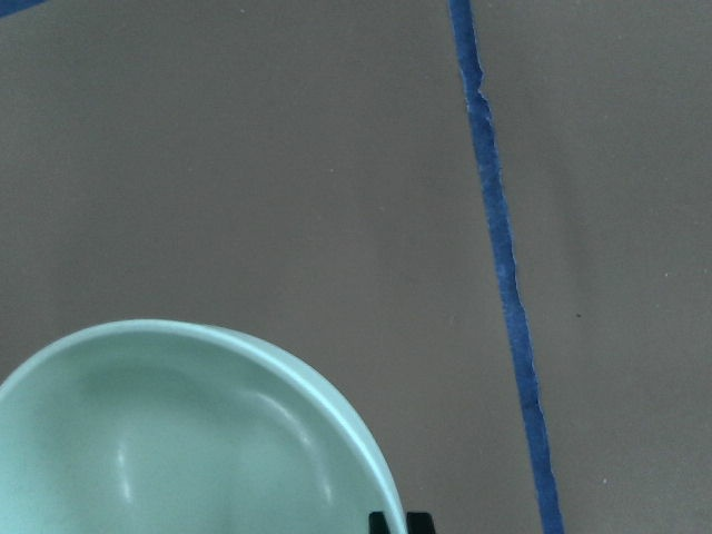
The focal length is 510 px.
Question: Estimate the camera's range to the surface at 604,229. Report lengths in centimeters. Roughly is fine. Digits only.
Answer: 23

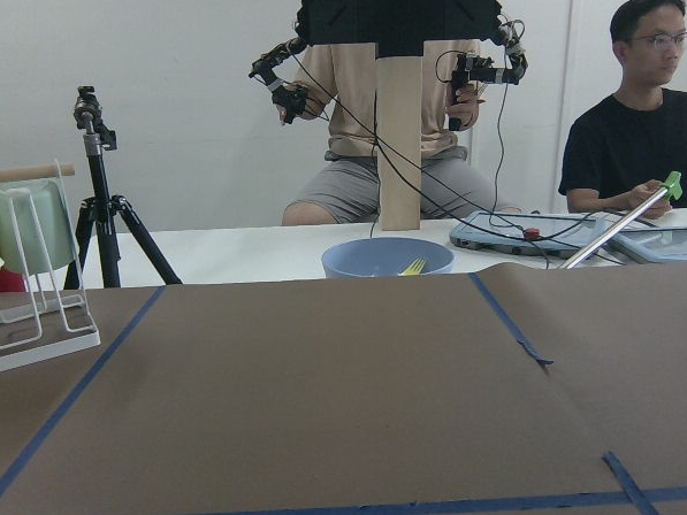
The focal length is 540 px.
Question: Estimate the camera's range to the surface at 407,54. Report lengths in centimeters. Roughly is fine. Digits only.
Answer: 117

